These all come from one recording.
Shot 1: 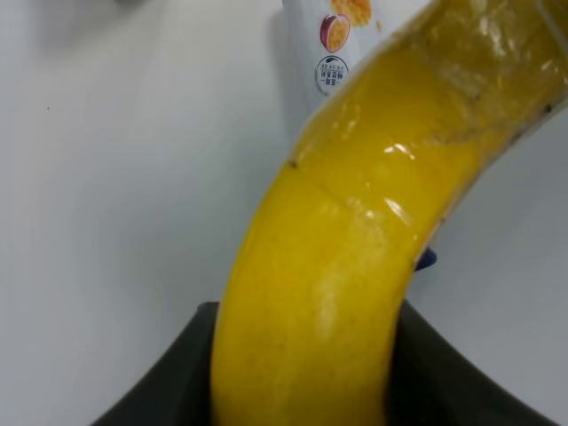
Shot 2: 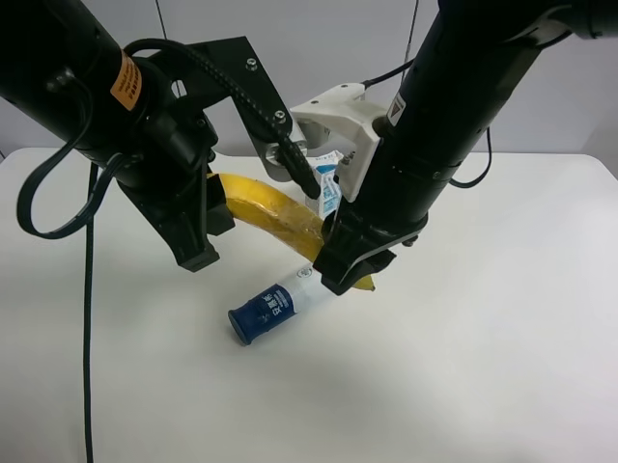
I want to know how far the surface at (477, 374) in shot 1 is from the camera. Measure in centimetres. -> roughly 8.6 centimeters
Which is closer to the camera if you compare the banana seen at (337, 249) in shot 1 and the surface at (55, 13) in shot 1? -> the banana seen at (337, 249) in shot 1
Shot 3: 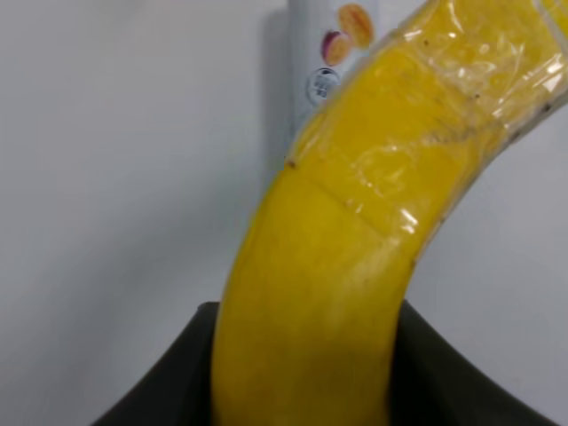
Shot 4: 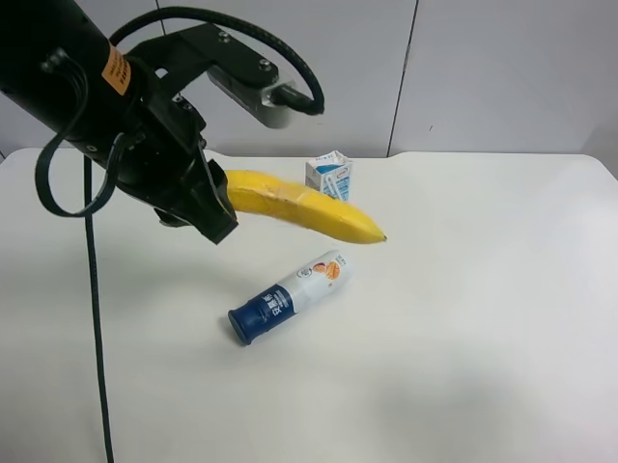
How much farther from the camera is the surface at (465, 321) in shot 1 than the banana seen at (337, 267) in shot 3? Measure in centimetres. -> 22.8 centimeters
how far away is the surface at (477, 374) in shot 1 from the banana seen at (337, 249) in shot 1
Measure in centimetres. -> roughly 3.0 centimeters
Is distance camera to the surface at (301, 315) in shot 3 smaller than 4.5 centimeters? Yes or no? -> no
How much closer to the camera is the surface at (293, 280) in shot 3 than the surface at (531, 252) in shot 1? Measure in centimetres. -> 21.8 centimeters
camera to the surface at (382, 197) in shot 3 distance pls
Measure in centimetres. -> roughly 8.6 centimeters
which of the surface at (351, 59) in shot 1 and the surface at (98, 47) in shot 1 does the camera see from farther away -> the surface at (98, 47) in shot 1
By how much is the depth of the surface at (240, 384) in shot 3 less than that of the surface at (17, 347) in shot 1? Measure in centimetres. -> 29.3 centimeters
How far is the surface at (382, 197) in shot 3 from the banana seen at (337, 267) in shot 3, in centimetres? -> roughly 1.3 centimeters
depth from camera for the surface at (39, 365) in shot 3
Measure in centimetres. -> roughly 33.1 centimeters
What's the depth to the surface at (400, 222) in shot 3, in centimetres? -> roughly 8.6 centimeters
